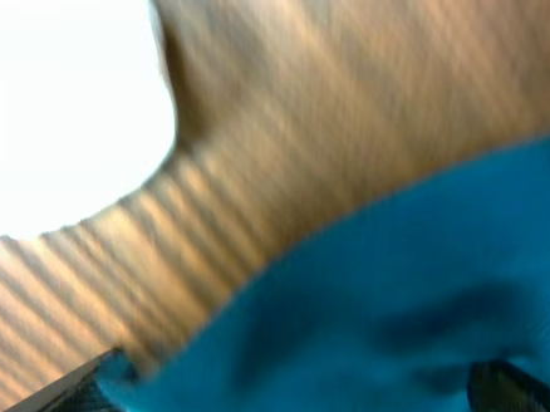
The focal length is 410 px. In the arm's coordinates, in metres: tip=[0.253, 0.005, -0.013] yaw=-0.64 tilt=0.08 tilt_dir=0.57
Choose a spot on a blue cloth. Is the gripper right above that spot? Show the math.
Blue cloth: at (523, 263)
Spot straight below the gripper: (296, 371)
Error right in the image ≈ 0.047 m
Error up in the image ≈ 0.030 m
Image right, in the arm's axes = (cos(yaw), sin(yaw)) = (cos(-0.64), sin(-0.64)) = (0.802, -0.597)
Image up, in the arm's axes = (-sin(yaw), cos(yaw)) = (0.597, 0.802)
Move = error right × image right + error up × image up = 0.047 × (0.802, -0.597) + 0.030 × (0.597, 0.802) = (0.056, -0.004) m
Target = tip + move = (0.253, 0.005) + (0.056, -0.004) = (0.309, 0.001) m
Length of the move = √(0.056² + (-0.004)²) = 0.056 m
Lined up (within 0.02 m)? 0.056 ≥ 0.02, so no
